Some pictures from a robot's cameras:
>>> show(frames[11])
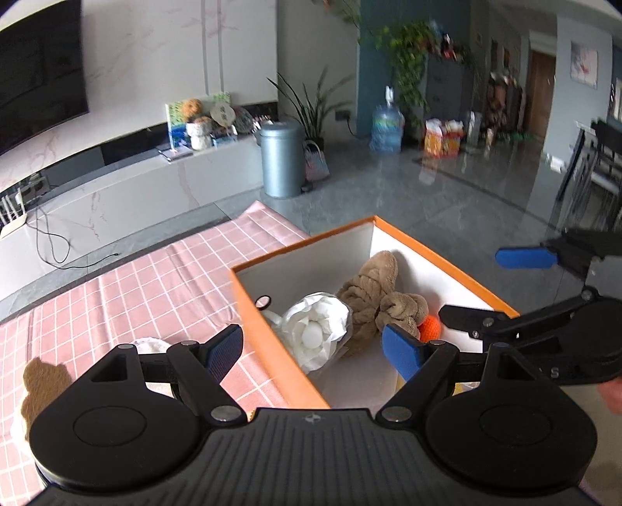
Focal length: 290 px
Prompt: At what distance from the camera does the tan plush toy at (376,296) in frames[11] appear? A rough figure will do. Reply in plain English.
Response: 32 centimeters or so.

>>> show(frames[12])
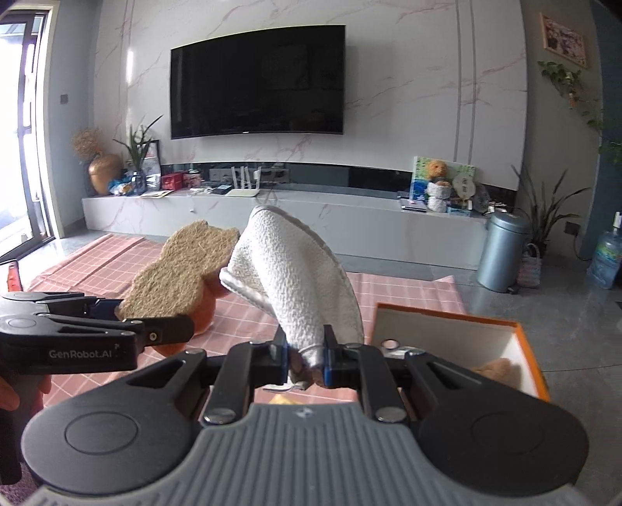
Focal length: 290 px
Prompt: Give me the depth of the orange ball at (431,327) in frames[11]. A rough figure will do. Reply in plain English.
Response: The orange ball at (431,327) in frames[11] sits about 31 centimeters away.

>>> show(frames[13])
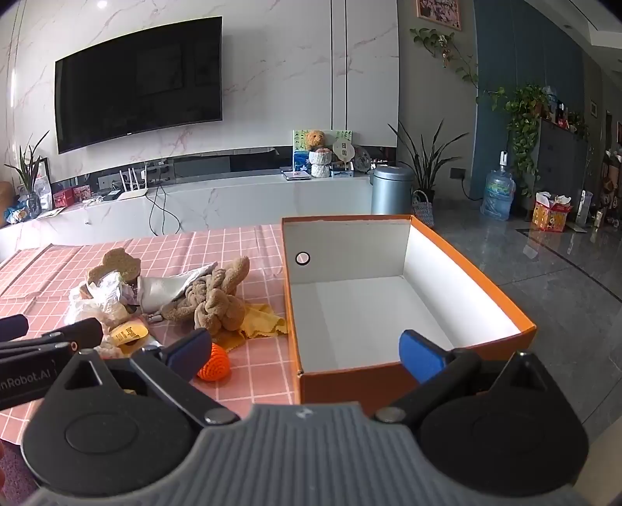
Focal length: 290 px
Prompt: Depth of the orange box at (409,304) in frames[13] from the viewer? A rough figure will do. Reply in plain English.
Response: Around 41 centimeters.

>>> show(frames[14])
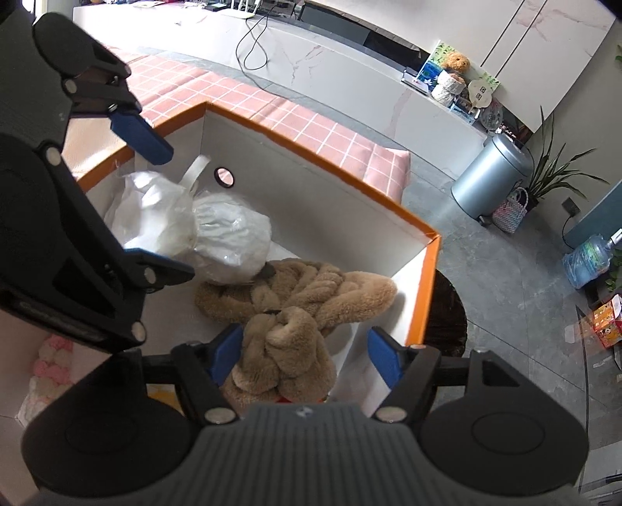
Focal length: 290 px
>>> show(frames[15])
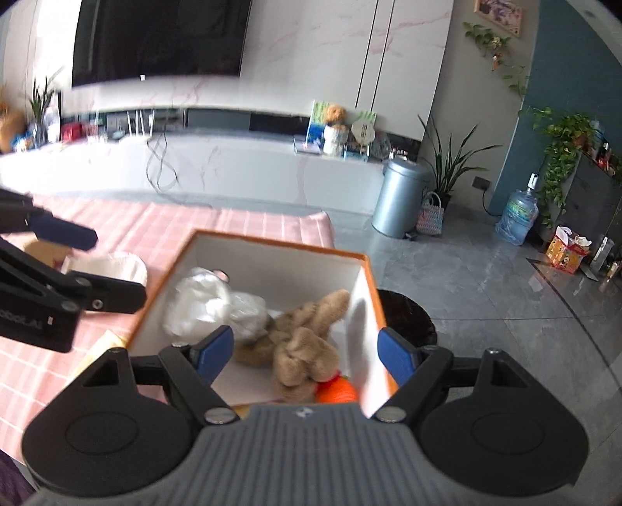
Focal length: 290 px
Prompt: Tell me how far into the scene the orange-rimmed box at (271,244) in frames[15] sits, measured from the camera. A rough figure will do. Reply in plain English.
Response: Approximately 33 centimeters.

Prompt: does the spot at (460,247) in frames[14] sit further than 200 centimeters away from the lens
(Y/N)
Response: N

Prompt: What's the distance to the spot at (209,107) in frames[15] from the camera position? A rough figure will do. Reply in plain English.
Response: Depth: 146 centimeters.

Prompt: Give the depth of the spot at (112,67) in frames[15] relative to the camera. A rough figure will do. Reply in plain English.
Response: Roughly 113 centimeters from the viewpoint.

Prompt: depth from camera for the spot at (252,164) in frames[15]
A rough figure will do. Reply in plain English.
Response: About 145 centimeters from the camera.

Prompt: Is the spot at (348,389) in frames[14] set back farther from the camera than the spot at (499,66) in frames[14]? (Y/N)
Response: N

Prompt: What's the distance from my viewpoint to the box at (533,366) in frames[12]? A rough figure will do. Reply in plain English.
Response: The camera is 24 centimeters from the box at (533,366) in frames[12].

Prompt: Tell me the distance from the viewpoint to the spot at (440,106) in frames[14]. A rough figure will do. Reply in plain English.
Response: About 111 centimeters.

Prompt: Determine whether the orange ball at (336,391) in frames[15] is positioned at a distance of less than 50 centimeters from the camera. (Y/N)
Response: Y

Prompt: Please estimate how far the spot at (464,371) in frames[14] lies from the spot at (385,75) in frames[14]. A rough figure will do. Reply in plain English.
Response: Somewhere around 138 centimeters.

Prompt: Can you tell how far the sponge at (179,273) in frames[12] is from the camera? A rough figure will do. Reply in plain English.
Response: 21 centimeters.

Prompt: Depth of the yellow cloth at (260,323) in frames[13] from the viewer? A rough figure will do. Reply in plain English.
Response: The yellow cloth at (260,323) in frames[13] sits about 37 centimeters away.

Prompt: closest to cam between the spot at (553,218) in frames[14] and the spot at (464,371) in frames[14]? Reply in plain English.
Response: The spot at (464,371) in frames[14], I think.

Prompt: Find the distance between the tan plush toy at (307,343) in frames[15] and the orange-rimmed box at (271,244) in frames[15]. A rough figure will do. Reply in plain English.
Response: Estimated: 13 centimeters.

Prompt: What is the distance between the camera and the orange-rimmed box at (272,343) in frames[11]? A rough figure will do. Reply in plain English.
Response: 22 centimeters or so.

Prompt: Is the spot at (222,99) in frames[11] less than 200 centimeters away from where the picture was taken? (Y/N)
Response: Y

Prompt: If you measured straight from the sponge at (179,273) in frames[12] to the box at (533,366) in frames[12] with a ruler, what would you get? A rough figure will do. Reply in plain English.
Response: Straight line: 37 centimeters.

